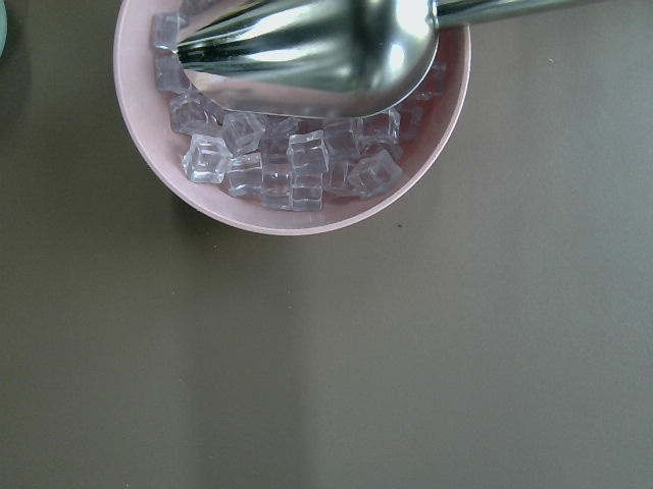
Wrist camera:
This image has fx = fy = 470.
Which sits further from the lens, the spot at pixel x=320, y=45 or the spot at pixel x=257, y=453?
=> the spot at pixel x=257, y=453
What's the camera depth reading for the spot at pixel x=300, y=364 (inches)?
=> approximately 14.2 in
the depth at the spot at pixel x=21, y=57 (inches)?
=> approximately 14.4 in
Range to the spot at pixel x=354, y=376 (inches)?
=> approximately 14.2 in
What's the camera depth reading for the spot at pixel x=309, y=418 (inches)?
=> approximately 14.3 in
